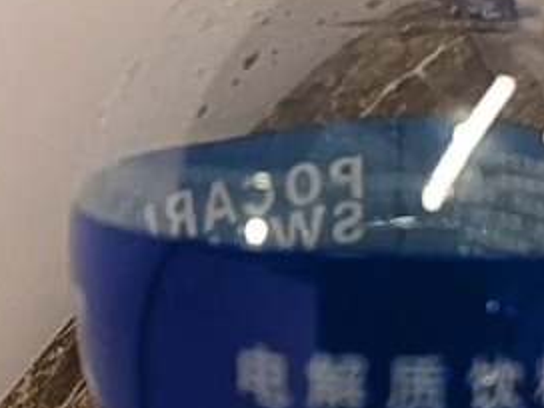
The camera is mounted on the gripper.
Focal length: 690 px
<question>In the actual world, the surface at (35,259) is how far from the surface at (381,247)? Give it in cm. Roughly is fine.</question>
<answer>around 55 centimeters</answer>
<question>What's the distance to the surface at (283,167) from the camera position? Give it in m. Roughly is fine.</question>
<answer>around 0.05 meters</answer>
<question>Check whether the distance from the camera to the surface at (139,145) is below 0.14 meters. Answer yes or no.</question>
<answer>yes</answer>
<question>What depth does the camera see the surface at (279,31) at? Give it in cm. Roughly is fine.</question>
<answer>around 6 centimeters</answer>
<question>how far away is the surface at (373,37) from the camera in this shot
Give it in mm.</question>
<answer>around 58 millimeters</answer>
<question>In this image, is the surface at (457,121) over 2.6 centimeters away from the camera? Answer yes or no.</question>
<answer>yes</answer>
